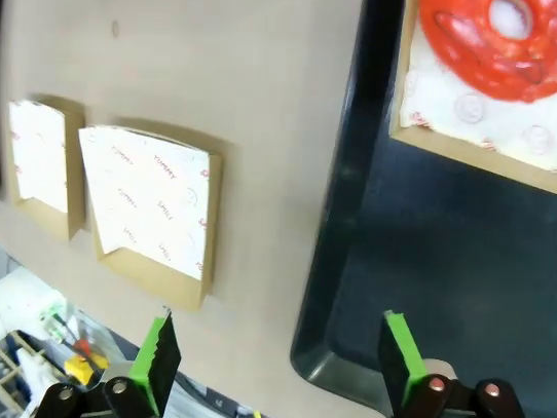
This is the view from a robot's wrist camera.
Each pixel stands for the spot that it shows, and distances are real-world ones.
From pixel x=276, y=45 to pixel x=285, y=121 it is 2.1 inches.
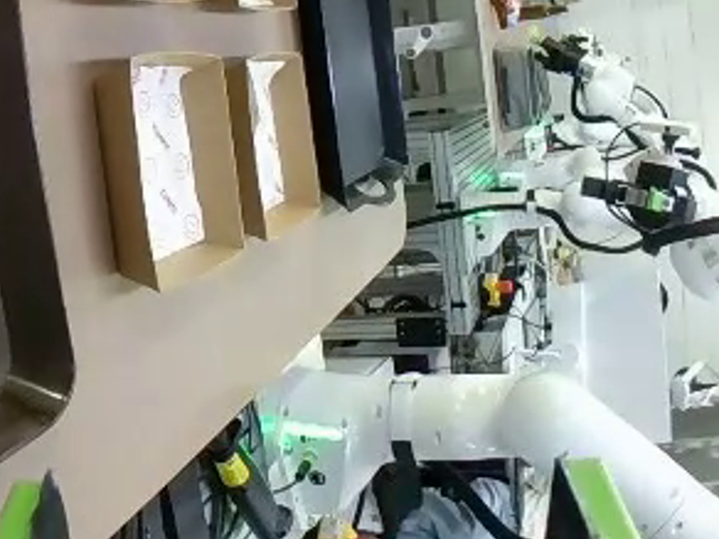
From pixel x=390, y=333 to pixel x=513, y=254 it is 18.2 inches.
